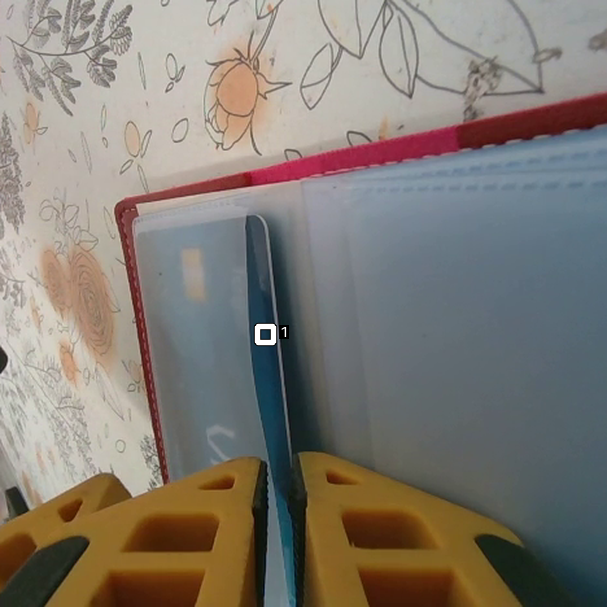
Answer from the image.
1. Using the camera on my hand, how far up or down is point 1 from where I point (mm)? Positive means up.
+23
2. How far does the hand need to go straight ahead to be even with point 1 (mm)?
13
